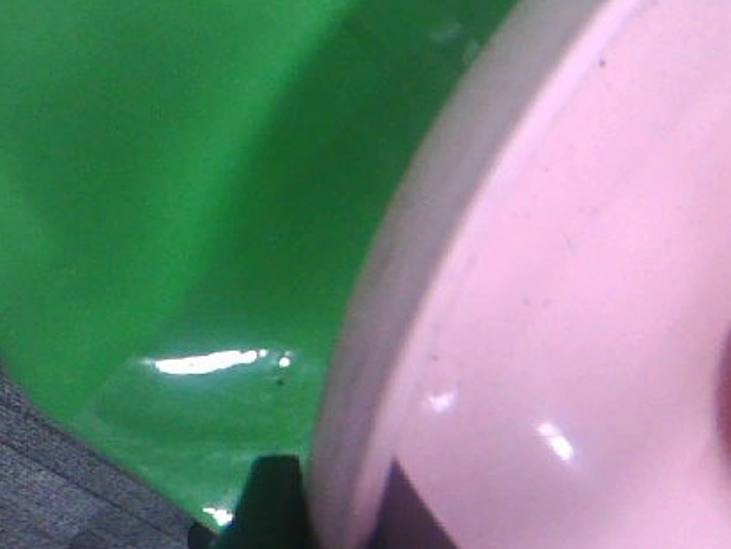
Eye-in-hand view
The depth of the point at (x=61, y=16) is 16.5 centimetres.
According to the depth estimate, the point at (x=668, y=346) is 13.6 centimetres from the camera.
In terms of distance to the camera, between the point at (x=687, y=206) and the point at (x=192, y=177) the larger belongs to the point at (x=192, y=177).
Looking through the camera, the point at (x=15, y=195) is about 17.1 centimetres away.
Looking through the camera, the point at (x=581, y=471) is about 13.5 centimetres away.
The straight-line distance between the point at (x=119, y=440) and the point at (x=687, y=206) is 13.3 centimetres.
